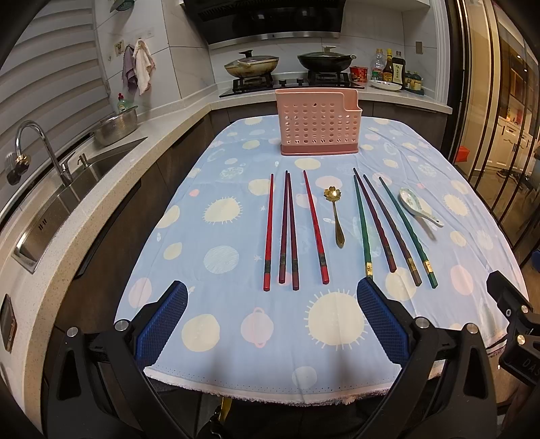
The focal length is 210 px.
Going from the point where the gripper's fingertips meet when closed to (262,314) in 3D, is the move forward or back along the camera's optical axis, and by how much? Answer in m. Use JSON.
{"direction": "forward", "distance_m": 0.077}

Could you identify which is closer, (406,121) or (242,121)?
(242,121)

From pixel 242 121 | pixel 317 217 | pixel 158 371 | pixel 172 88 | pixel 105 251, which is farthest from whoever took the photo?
pixel 172 88

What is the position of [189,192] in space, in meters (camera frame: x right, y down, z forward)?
(-0.161, -0.052, 0.388)

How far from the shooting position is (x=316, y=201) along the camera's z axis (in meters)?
0.33

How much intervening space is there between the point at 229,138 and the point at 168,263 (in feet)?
1.43

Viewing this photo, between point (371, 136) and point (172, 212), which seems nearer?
point (172, 212)

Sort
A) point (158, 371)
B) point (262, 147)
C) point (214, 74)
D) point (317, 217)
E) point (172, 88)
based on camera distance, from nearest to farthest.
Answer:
1. point (158, 371)
2. point (317, 217)
3. point (262, 147)
4. point (172, 88)
5. point (214, 74)

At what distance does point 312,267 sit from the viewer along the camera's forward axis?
0.802 ft

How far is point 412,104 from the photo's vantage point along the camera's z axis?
2.474ft

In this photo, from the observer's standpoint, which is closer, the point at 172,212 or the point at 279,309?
the point at 279,309

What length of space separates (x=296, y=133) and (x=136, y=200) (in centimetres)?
42.1

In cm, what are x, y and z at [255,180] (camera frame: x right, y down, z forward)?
(-2.8, -7.5, 39.3)

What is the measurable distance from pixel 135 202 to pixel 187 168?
323 millimetres

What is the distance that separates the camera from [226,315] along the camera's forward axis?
0.688 ft

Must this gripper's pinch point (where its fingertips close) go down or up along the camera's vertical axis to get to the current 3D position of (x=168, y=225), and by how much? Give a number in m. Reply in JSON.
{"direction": "up", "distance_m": 0.024}

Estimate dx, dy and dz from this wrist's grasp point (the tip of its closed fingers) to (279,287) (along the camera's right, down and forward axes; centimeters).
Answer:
(1.1, 4.3, 10.0)

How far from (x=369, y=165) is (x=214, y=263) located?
0.36 metres

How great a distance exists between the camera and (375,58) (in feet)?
3.30

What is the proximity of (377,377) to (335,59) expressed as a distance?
4.011 feet

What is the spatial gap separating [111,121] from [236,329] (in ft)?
3.22

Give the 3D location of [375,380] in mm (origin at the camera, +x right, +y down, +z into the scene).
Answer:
(100, 154, 135)

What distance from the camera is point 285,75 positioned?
1.21 meters

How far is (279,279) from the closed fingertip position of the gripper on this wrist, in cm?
11.3

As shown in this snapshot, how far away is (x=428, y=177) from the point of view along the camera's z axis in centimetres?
35.5

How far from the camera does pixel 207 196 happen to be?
375 mm

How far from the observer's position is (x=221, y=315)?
0.21 meters
